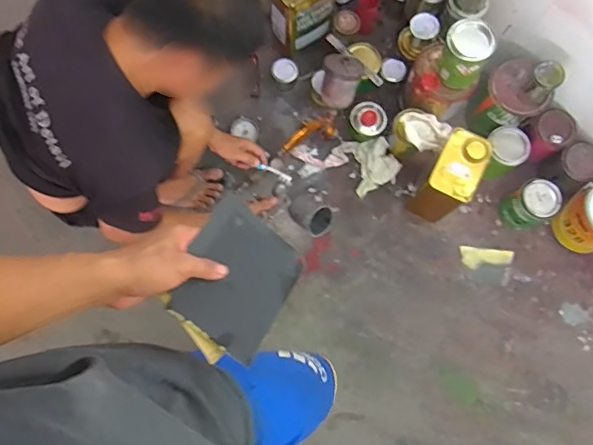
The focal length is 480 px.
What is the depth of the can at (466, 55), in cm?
116.1
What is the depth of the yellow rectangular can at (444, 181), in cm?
123.9
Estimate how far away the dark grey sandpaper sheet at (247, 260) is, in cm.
54.7
